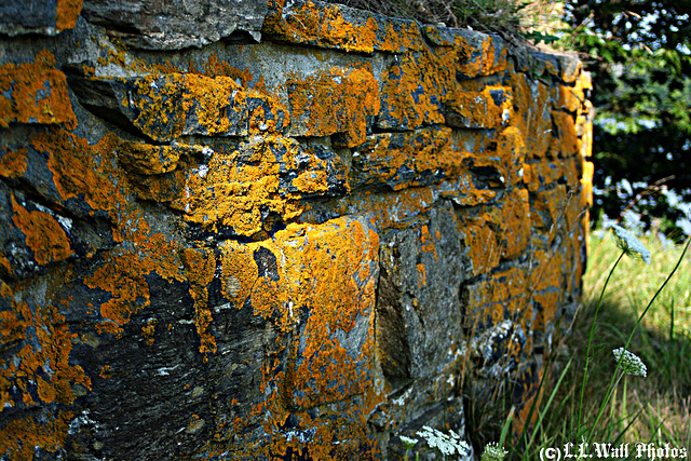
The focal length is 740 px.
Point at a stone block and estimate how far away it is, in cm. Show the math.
Pixel: (259, 185)
Endpoints: (171, 204), (343, 165)
Apparent size = √((343 - 171)² + (204 - 165)²) = 176 px
Physical size ≈ 30.0 cm
Distance = focal length · physical size / apparent size = 740 · 30.0 / 176 = 126.1 cm
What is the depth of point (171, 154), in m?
1.152
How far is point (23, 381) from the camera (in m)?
1.063
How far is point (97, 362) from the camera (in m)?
1.113
